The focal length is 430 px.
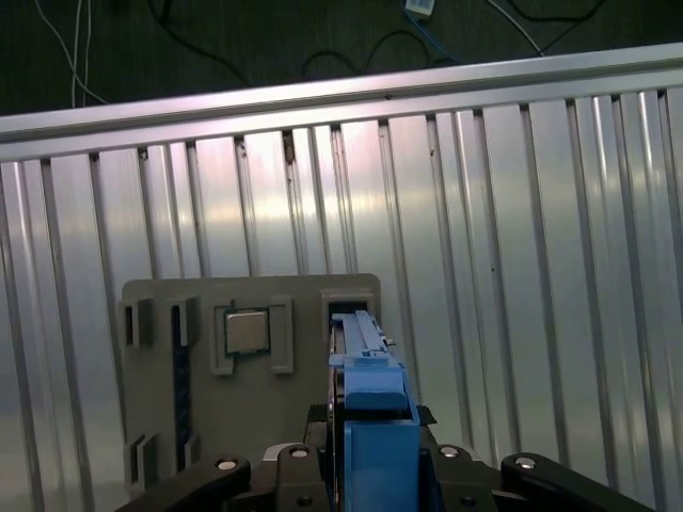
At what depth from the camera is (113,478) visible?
0.347 metres

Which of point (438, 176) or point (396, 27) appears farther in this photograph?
point (396, 27)

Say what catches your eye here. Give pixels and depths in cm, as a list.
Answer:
- disk (369, 411): 12.2 cm
- small square chip (245, 332): 32.8 cm

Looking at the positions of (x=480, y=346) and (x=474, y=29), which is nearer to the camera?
(x=480, y=346)

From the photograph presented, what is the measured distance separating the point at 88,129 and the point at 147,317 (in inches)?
6.51

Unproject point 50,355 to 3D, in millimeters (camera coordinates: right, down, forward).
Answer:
(-238, 78, 345)

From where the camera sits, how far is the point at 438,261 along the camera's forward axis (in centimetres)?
35.3

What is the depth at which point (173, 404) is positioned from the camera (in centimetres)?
31.6

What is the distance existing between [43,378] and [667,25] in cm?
167.1

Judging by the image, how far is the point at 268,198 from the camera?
0.349 m

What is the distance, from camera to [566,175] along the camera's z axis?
35.5 cm

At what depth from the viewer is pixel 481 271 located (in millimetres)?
355

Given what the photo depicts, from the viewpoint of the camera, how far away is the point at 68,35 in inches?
46.02

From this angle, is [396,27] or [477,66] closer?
[477,66]

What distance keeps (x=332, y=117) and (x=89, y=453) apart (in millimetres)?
343

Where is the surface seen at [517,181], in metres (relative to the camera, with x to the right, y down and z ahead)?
(0.150, -0.066, 0.354)

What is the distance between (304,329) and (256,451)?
0.108 m

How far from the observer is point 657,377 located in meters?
0.357
